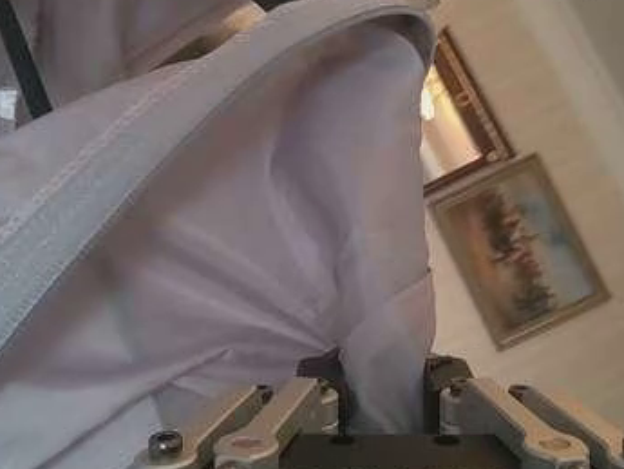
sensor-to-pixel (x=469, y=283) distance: 3.53 meters
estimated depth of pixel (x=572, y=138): 3.56 meters
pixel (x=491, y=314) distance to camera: 3.51 meters
